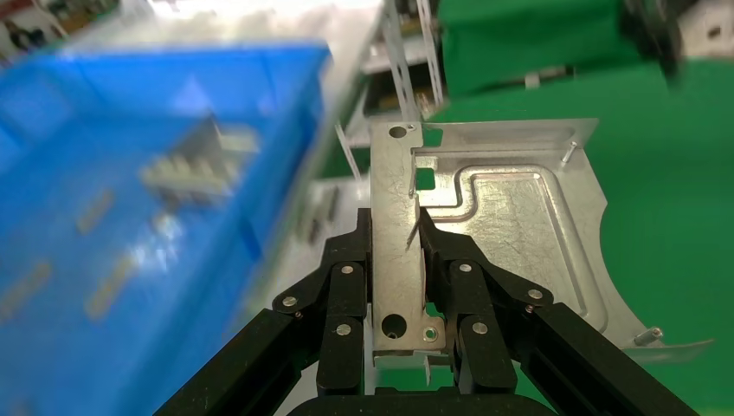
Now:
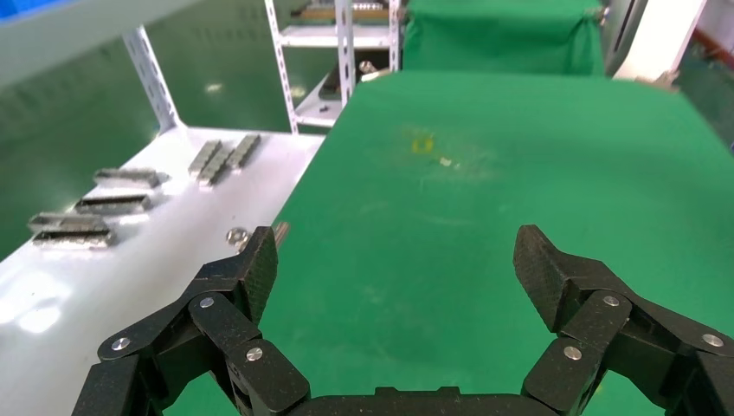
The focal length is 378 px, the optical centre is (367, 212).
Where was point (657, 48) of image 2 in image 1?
out of view
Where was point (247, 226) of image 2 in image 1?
hidden
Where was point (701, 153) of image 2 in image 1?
out of view
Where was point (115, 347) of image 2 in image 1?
on the gripper
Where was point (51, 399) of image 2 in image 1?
out of view
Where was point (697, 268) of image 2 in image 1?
out of view
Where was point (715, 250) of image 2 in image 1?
out of view
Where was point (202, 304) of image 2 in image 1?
on the gripper
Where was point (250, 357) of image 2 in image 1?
on the gripper
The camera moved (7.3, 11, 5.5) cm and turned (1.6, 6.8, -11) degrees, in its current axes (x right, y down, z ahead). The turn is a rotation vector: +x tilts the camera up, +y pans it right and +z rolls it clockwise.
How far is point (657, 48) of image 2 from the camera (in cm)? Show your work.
Same point in image 1: out of view, so can't triangulate
Estimated depth ≈ 156.0 cm
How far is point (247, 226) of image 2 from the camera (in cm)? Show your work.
Same point in image 1: hidden, so can't triangulate
Estimated depth ≈ 63.9 cm
